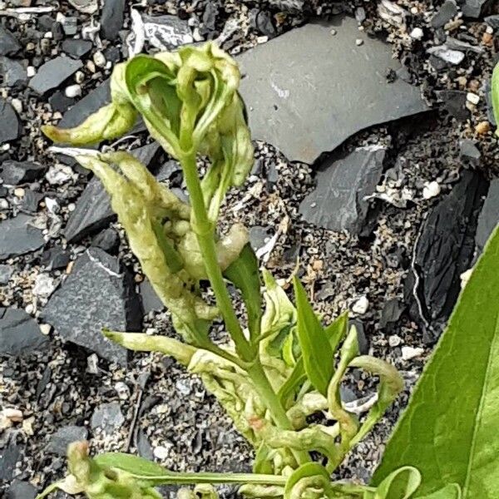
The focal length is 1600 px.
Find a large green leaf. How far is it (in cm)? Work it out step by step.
Location: (313, 342)
Opposite edges: (295, 276), (325, 394)
Span in the image = √((325 - 295)² + (394 - 276)²) = 122 px
Real span ≈ 3.0 cm
Distance from the camera = focal length · real span / span in the image = 1600 · 3.0 / 122 = 39.3 cm
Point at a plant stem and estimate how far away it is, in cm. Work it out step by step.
Location: (224, 300)
Opposite edges: (180, 158), (299, 462)
Span in the image = √((299 - 180)² + (462 - 158)²) = 326 px
Real span ≈ 7.1 cm
Distance from the camera = focal length · real span / span in the image = 1600 · 7.1 / 326 = 34.8 cm
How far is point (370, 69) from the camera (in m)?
0.561
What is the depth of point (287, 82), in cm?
56.3
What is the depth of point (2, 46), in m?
0.588
